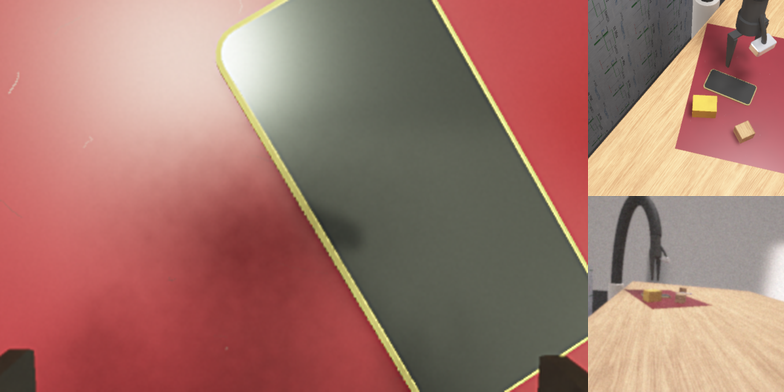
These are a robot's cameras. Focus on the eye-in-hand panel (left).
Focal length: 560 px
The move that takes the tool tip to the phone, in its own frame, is 40 mm to the right, 25 mm up and 74 mm forward.
